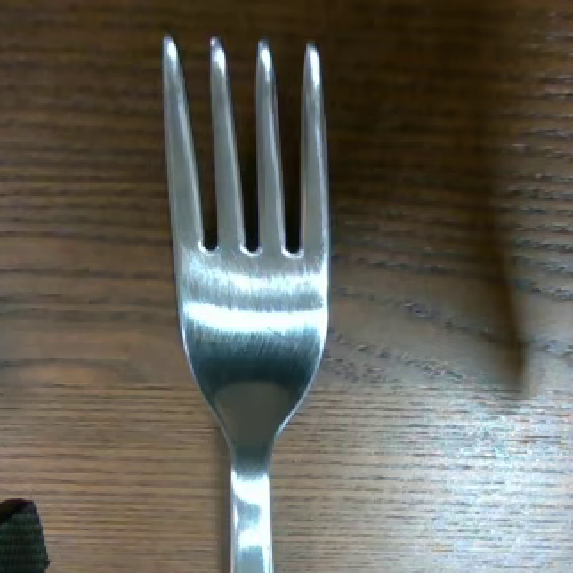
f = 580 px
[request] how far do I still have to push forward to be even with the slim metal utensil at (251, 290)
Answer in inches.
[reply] 0.9 inches
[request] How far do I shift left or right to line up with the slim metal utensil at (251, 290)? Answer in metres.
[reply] 0.010 metres to the left
